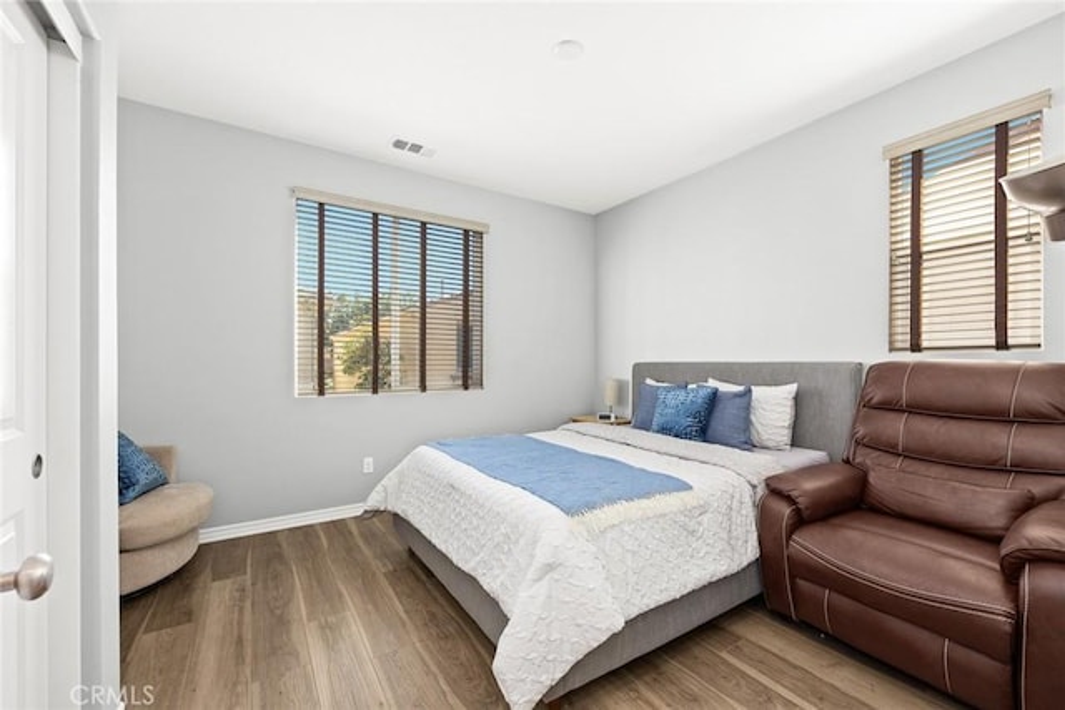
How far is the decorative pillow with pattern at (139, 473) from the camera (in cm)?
252.3
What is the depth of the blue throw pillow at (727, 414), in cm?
290.6
